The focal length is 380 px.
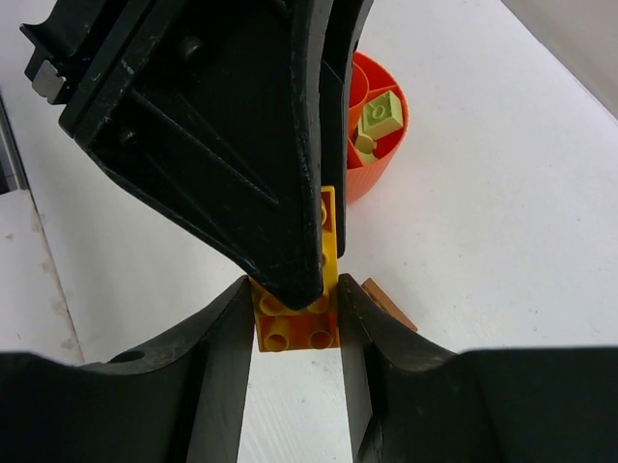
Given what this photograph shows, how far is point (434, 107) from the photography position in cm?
48.2

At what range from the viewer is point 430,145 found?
45.7cm

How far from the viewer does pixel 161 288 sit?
0.35m

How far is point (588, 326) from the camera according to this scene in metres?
0.39

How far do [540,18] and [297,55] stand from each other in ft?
2.23

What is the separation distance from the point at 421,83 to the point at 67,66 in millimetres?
478

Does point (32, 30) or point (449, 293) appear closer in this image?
point (32, 30)

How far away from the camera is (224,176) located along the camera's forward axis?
10.4cm

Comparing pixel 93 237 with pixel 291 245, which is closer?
pixel 291 245

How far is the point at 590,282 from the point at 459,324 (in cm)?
16.8

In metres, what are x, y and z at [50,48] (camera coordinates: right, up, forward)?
(-0.063, 0.045, 0.091)

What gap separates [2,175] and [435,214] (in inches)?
17.58

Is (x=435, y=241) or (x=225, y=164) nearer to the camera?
(x=225, y=164)

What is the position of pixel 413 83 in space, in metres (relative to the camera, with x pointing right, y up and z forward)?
(0.134, 0.197, 0.494)

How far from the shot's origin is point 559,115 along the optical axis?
1.667 ft

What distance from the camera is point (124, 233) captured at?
367mm

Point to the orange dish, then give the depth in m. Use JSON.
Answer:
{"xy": [373, 174], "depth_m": 0.338}

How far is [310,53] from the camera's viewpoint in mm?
85
